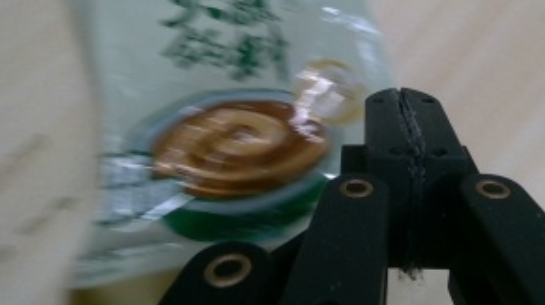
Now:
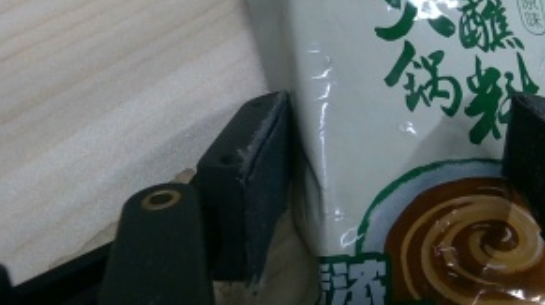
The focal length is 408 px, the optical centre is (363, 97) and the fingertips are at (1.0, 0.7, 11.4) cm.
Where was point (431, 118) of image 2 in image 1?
[202, 71]
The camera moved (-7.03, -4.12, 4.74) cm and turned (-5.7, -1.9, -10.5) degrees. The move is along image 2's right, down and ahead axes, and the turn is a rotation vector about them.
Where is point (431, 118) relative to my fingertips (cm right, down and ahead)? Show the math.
In image 1: (202, 71)
Lens distortion: small
Corrected for the turn = (202, 71) rotated by (5.7, 1.9, 10.5) degrees = (226, 3)
Parallax in x = 226 - 431 = -205 px
Pixels from centre = 226 - 363 = -137 px
Depth = (focal length · move right - pixels from centre · move ahead) / parallax = (408 · (-7.03) - (-137) · 4.74) / (-205) = (-2868.24 - (-649.38)) / (-205) = -2218.86 / (-205) = 10.8 cm
Right of the camera = (x - centre x) · depth / focal length = (431 - 363) · 10.8 / 408 = 1.8 cm
Down from the camera = (y - centre y) · depth / focal length = (118 - 97) · 10.8 / 408 = 0.6 cm
Offset = (right, down, depth) - fingertips = (1.8, 0.6, 10.8) - (1.0, 0.7, 11.4) = (0.8, -0.1, -0.6) cm
Between the fingers? yes
